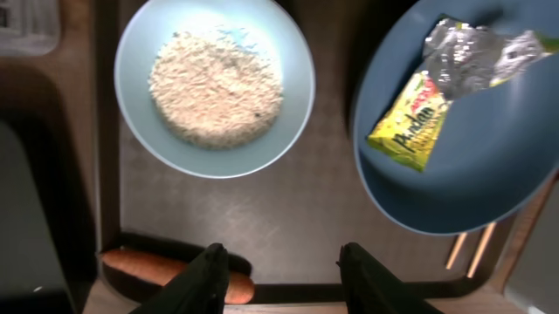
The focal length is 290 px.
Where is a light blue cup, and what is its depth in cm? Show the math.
Location: (166, 17)
Endpoints: (115, 88), (314, 88)
Size in the image = 314 - 115 = 199 px
Real size ≈ 12.1 cm
Distance = focal length × real size / size in the image = 290 × 12.1 / 199 = 17.6 cm
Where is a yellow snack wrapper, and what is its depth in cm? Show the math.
Location: (404, 134)
Endpoints: (392, 157), (439, 93)
Size in the image = √((439 - 392)² + (157 - 93)²) = 79 px
Real size ≈ 6.6 cm
Distance = focal length × real size / size in the image = 290 × 6.6 / 79 = 24.2 cm
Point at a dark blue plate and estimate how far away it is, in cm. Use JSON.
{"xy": [493, 160], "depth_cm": 26.7}
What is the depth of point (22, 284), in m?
0.237
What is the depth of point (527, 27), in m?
0.222
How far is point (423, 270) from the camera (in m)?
0.314
